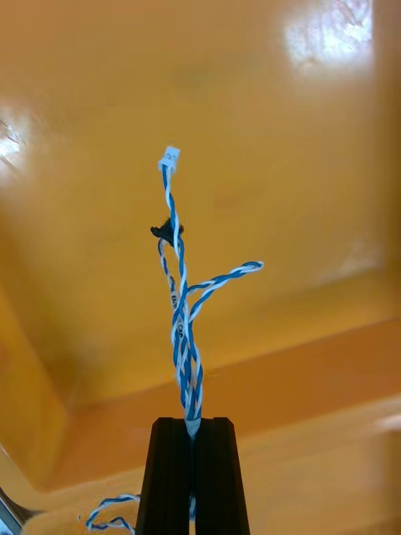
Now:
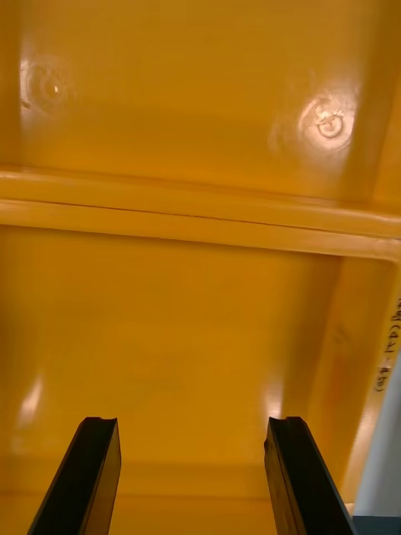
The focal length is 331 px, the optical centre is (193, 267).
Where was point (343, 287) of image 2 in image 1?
out of view
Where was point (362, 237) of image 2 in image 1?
out of view
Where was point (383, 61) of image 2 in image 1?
out of view
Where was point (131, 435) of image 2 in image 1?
out of view
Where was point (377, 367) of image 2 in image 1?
out of view
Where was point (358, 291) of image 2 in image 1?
out of view
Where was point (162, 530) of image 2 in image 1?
out of view
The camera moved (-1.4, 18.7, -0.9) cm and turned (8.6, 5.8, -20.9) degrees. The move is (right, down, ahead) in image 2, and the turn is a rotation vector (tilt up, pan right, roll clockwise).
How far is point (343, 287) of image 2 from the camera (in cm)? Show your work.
Match in image 1: out of view, so can't triangulate
Estimated depth ≈ 28.3 cm
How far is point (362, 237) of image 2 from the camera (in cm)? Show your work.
Match in image 1: out of view, so can't triangulate
Estimated depth ≈ 21.5 cm
